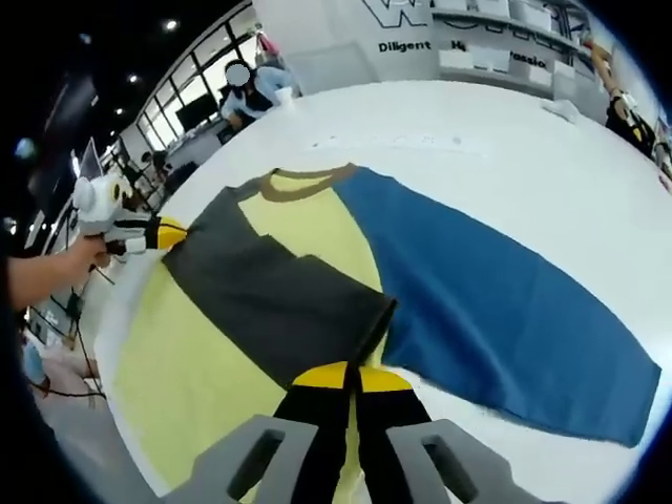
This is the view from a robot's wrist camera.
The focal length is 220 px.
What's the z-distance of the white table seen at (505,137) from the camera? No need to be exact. 10 inches
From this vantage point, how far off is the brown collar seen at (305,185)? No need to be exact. 10 inches
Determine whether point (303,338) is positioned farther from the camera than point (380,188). no
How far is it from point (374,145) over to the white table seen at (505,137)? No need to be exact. 9 inches
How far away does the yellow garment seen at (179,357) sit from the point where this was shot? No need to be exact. 6 inches
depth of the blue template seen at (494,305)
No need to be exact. 5 inches
